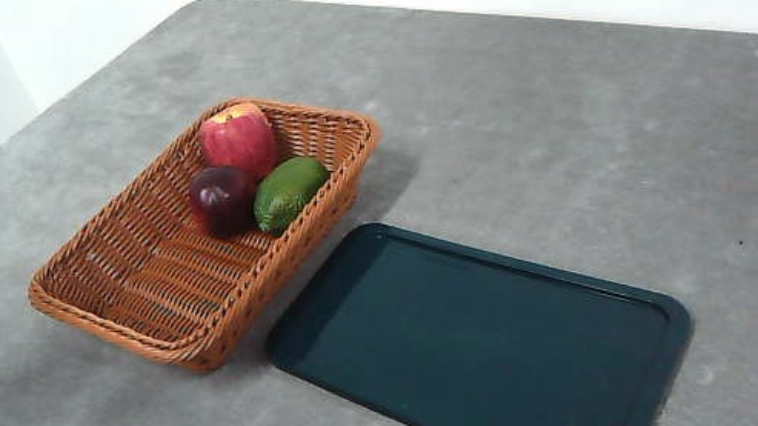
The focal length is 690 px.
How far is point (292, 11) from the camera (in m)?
0.949
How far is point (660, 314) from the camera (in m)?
0.476
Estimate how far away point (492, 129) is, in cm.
66.8
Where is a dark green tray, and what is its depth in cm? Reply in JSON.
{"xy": [478, 342], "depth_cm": 49.4}
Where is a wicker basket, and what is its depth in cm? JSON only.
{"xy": [129, 283], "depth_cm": 61.5}
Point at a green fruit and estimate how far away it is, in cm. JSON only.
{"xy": [288, 194], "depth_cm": 57.7}
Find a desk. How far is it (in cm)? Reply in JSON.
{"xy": [537, 106], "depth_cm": 67.6}
